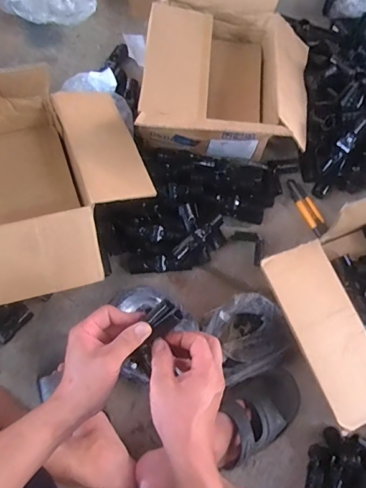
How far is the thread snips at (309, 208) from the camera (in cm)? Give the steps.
Edge pixels: (289, 178), (323, 234)
Actual span ≈ 14.2 cm
Span in pixels = sqrt((323 - 289)^2 + (234 - 178)^2) = 66 px
Focal length ≈ 410 px
Distance from the camera = focal length * actual span / span in pixels = 410 * 14.2 / 66 = 88.2 cm
